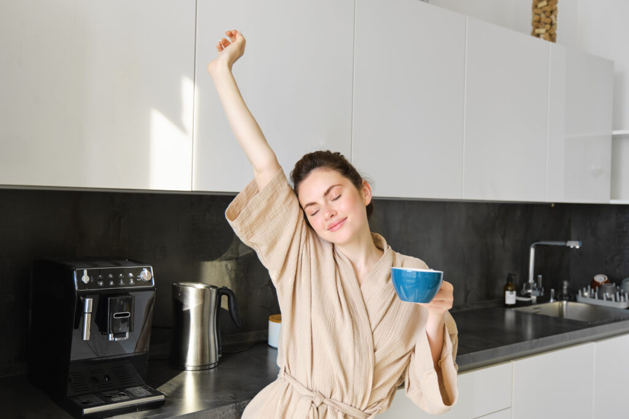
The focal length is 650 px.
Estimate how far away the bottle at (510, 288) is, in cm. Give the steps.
Opposite edges: (510, 273), (510, 306)
Real span: about 16.9 cm
Span in the image = 306 - 273 = 33 px
Depth = focal length * real span / span in the image = 650 * 16.9 / 33 = 332.9 cm
